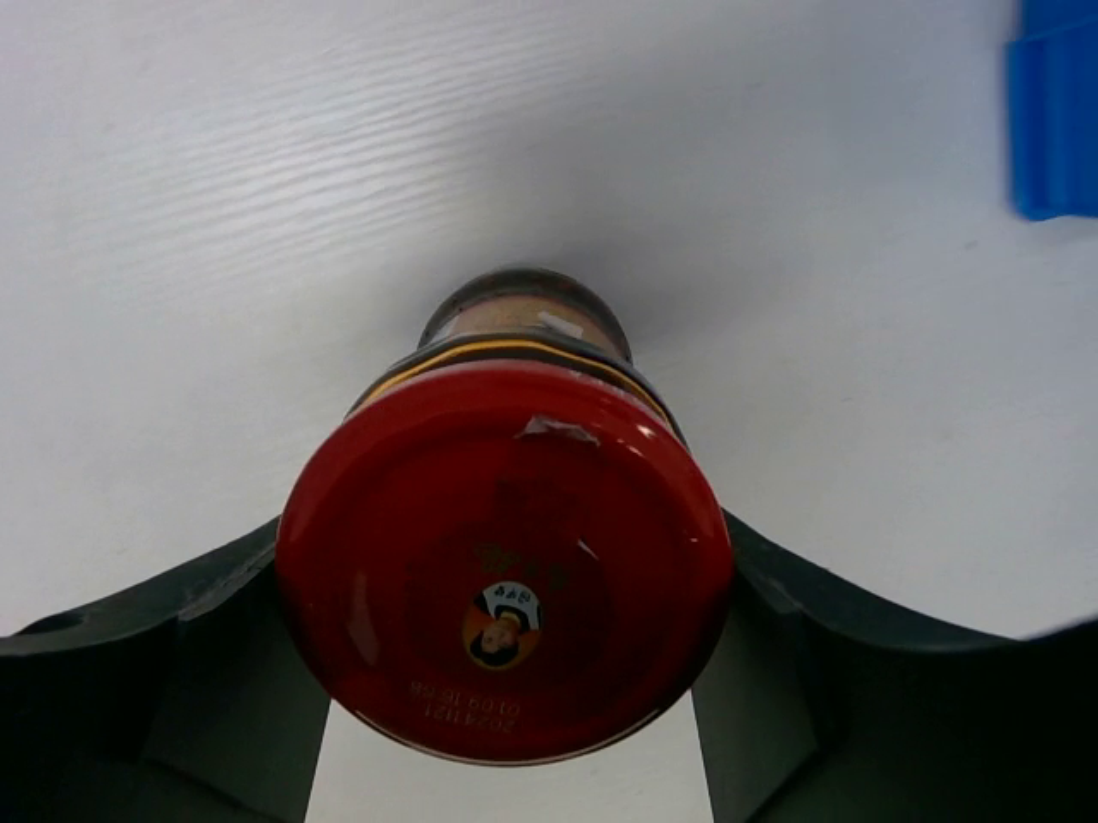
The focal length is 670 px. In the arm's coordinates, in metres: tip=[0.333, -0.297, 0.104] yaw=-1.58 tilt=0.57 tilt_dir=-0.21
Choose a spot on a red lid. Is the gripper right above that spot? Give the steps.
Red lid: pixel (505, 558)
Going straight down, the gripper lands at: (516, 498)
Error right in the picture ≈ -0.006 m
Error up in the picture ≈ 0.017 m, after correcting for the viewing angle (in raw pixels, the point is below the landing spot)
Picture right, in the arm's axes = (cos(yaw), sin(yaw)) = (cos(-1.58), sin(-1.58)) = (-0.009, -1.000)
Picture up, in the arm's axes = (-sin(yaw), cos(yaw)) = (1.000, -0.009)
Move = error right · picture right + error up · picture up = -0.006 · (-0.009, -1.000) + 0.017 · (1.000, -0.009) = (0.017, 0.006) m
New position = tip + move = (0.333, -0.297) + (0.017, 0.006) = (0.350, -0.291) m
Distance to move = √(0.017² + 0.006²) = 0.018 m
Lined up (within 0.02 m)? 0.018 < 0.02, so yes
